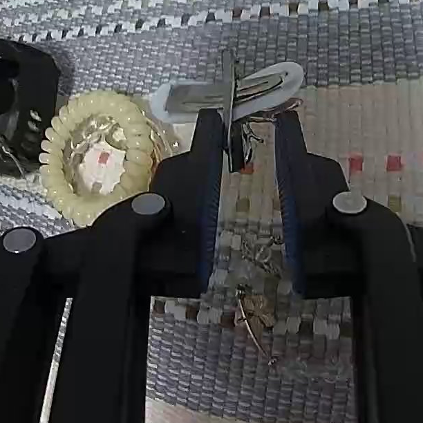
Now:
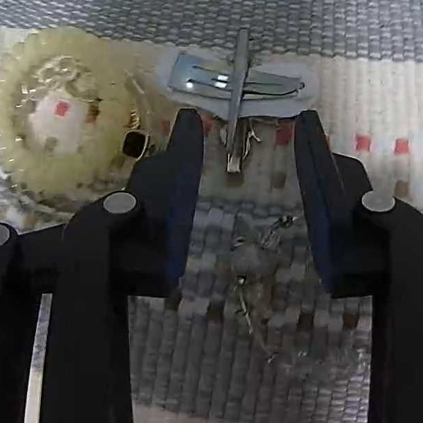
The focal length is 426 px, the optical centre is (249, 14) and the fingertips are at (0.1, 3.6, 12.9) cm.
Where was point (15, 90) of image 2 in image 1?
[65, 146]
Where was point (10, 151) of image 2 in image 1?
[60, 194]
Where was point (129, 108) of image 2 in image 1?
[152, 154]
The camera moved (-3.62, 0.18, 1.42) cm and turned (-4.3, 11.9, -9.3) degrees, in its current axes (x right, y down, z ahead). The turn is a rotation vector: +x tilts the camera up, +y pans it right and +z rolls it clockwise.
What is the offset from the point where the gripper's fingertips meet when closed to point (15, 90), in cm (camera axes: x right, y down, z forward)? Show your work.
Same point in image 1: (65, 146)
Lens distortion: noticeable, but triangulation still works here
Corrected for the turn = (65, 146) rotated by (4.3, -11.9, 9.3) degrees = (-66, 84)
Shift in x = -66 - 15 = -81 px
Pixels from centre = -66 - 249 = -315 px
Depth = (focal length * move right - pixels from centre * move ahead) / shift = (426 * (-3.62) - (-315) * 1.42) / (-81) = (-1542.12 - (-447.3)) / (-81) = -1094.82 / (-81) = 13.5 cm
Right of the camera ~ -8.4 cm
Down from the camera ~ 2.7 cm
From the fingertips = (right, down, depth) - fingertips = (-8.4, 2.7, 13.5) - (0.1, 3.6, 12.9) = (-8.5, -0.9, 0.6) cm
Between the fingers? no
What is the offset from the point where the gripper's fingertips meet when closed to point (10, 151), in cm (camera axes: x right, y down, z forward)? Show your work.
Same point in image 1: (60, 194)
Lens distortion: noticeable, but triangulation still works here
Corrected for the turn = (60, 194) rotated by (4.3, -11.9, 9.3) degrees = (-79, 135)
Shift in x = -79 - 10 = -89 px
Pixels from centre = -79 - 249 = -328 px
Depth = (focal length * move right - pixels from centre * move ahead) / shift = (426 * (-3.62) - (-328) * 1.42) / (-89) = (-1542.12 - (-465.76)) / (-89) = -1076.36 / (-89) = 12.1 cm
Right of the camera ~ -8.1 cm
Down from the camera ~ 4.6 cm
From the fingertips = (right, down, depth) - fingertips = (-8.1, 4.6, 12.1) - (0.1, 3.6, 12.9) = (-8.2, 1.0, -0.8) cm
Between the fingers? no
